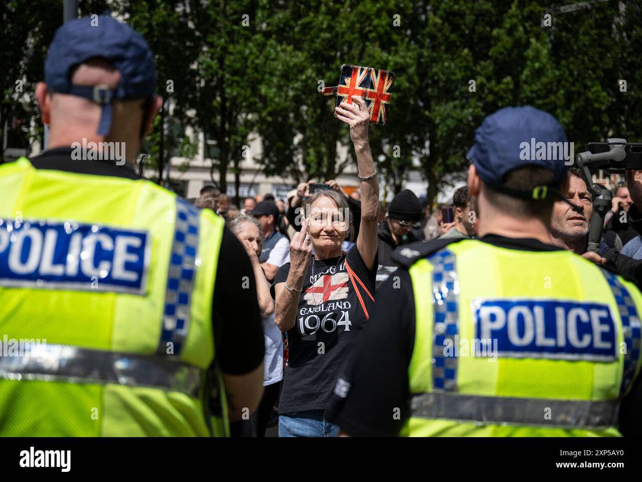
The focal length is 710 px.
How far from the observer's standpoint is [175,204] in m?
2.07

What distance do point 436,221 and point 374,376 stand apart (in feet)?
49.7

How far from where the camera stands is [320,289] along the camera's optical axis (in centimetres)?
433

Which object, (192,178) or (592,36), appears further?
(192,178)

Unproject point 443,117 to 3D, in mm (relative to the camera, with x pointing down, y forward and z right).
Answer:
(-4851, 27870, 4821)

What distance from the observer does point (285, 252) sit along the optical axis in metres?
7.75

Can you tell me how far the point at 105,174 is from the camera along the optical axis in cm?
205

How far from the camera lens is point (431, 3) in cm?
2846

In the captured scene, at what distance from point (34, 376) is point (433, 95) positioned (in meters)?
28.4

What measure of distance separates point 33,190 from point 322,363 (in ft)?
8.04

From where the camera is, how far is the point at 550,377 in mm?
2101

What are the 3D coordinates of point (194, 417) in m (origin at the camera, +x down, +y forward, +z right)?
(0.51, 2.03, -0.36)

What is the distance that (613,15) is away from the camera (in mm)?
30455

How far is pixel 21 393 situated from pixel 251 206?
1298 centimetres

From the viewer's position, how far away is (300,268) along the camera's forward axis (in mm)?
4188

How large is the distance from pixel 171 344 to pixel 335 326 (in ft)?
7.45

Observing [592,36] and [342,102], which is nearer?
[342,102]

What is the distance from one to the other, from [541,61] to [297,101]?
34.6 feet

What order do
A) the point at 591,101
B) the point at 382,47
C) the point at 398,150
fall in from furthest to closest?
1. the point at 591,101
2. the point at 382,47
3. the point at 398,150

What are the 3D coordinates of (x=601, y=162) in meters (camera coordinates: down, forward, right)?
(-0.39, 3.54, 1.41)

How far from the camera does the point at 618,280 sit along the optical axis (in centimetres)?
231
